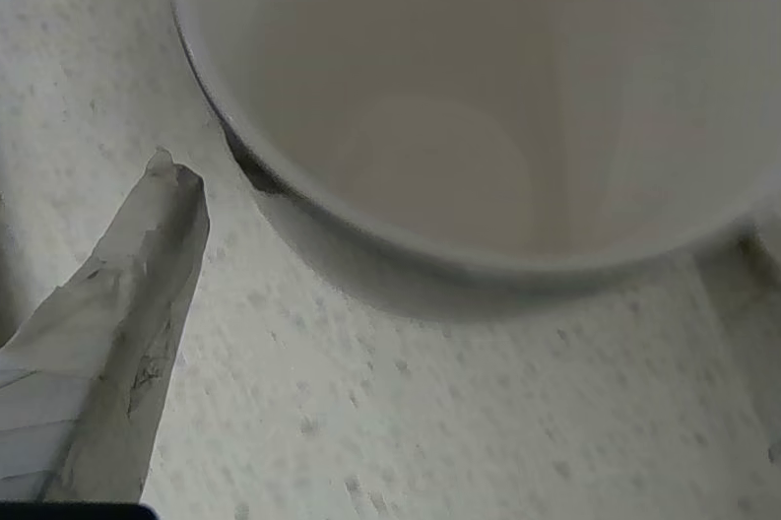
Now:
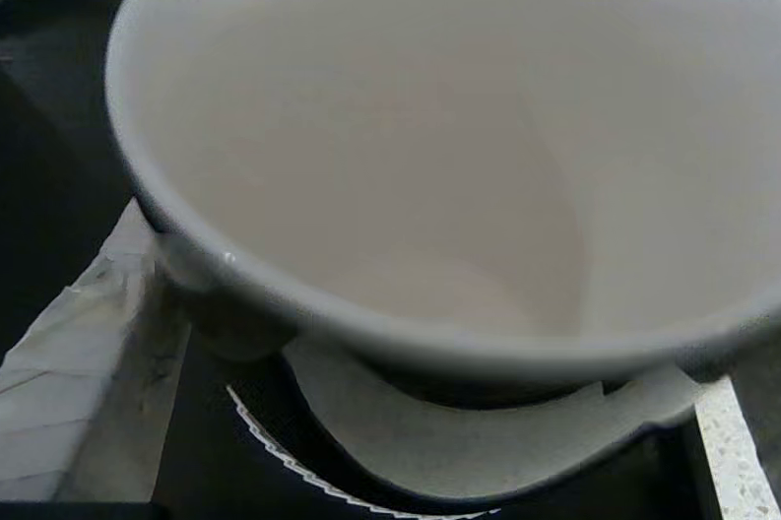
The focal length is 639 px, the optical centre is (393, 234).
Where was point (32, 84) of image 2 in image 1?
out of view
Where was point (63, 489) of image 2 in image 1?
on the gripper
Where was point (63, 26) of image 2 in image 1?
out of view
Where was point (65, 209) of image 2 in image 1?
out of view
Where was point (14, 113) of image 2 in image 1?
out of view
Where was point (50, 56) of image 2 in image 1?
out of view
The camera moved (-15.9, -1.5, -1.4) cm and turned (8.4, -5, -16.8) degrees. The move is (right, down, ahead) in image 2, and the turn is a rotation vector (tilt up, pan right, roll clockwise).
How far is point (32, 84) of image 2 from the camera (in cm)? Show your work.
In image 1: out of view, so can't triangulate
Estimated depth ~ 18.2 cm
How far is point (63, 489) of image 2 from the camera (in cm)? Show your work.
In image 1: it moves with the camera, so can't triangulate
Estimated depth ~ 6.6 cm
